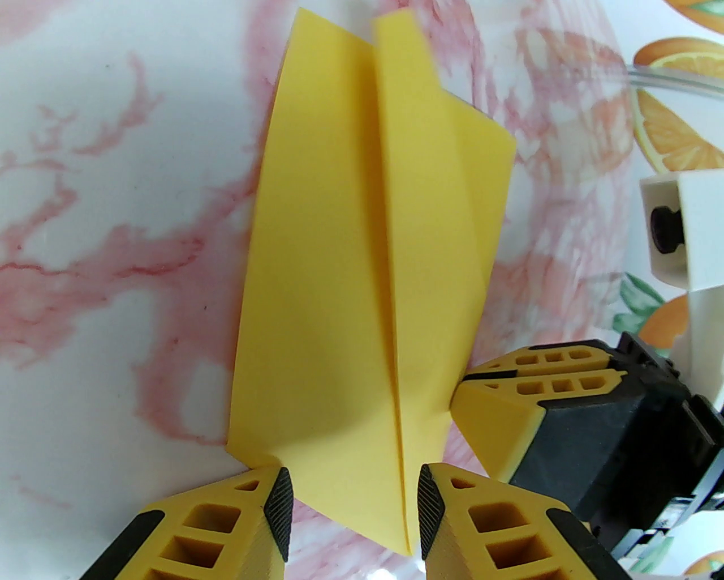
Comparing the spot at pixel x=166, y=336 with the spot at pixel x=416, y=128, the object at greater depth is the spot at pixel x=416, y=128.
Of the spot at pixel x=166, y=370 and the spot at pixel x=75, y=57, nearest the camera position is the spot at pixel x=75, y=57.
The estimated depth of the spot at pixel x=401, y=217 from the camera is 96mm.
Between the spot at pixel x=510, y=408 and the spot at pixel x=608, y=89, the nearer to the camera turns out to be the spot at pixel x=510, y=408.
